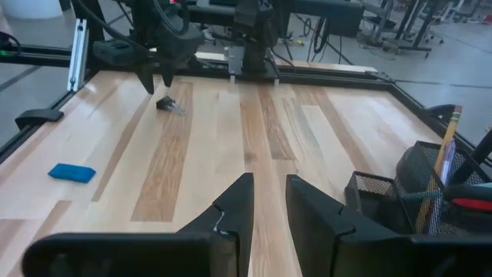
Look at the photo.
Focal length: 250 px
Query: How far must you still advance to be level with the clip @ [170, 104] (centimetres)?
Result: The clip @ [170, 104] is 37.0 cm ahead.
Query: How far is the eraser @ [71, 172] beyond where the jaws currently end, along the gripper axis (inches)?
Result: Around 7.2 in to go.
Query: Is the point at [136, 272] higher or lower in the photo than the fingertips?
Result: In the photo, the point at [136, 272] appears lower than the fingertips.
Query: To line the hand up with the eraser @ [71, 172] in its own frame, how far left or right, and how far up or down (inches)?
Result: Shift 9.2 in left and 3.6 in down.
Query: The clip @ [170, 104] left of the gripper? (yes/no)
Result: yes
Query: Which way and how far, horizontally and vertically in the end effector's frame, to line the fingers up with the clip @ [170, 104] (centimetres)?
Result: Move the gripper 15.8 cm left and 4.6 cm down.
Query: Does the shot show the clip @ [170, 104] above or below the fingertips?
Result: The clip @ [170, 104] appears above the fingertips in the shot.
